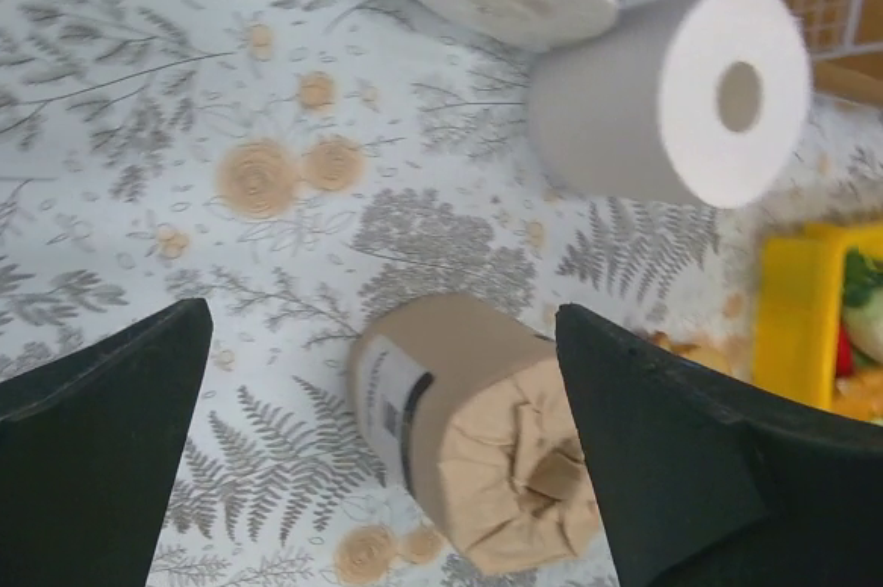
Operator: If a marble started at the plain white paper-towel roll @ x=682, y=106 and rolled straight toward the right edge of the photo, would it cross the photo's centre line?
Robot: No.
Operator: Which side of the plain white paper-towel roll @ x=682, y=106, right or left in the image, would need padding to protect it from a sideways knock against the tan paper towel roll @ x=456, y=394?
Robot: Left.
